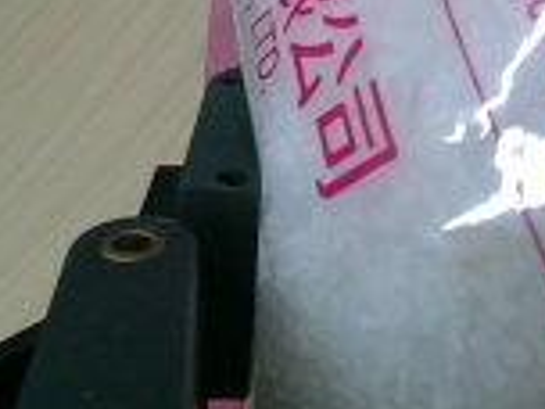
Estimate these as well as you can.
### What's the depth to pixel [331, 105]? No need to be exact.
Around 8 centimetres.

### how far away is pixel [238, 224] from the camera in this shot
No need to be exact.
Somewhere near 8 centimetres.

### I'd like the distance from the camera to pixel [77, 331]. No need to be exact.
The camera is 6 centimetres from pixel [77, 331].

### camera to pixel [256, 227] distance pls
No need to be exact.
I'd say 8 centimetres.

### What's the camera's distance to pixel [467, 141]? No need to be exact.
Around 7 centimetres.

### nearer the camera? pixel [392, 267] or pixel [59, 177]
That would be pixel [392, 267].

